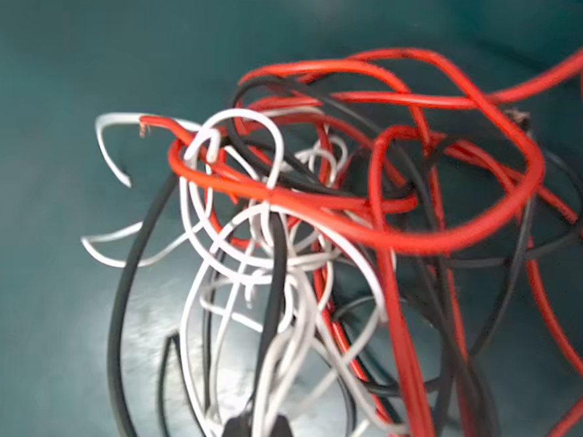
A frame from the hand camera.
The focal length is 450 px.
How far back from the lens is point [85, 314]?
0.213 meters.
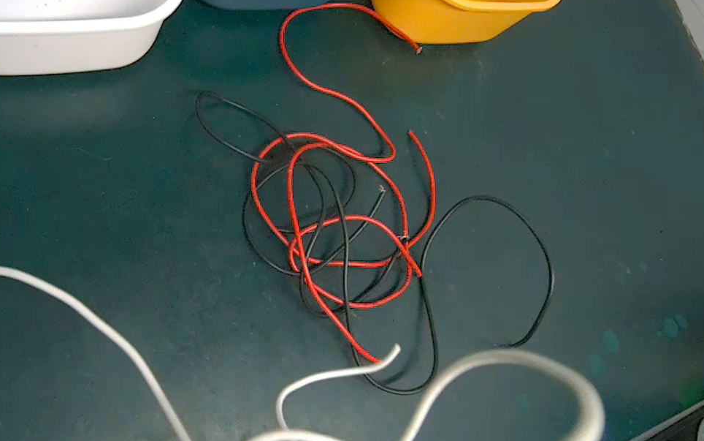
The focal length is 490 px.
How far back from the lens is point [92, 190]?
0.279 meters.
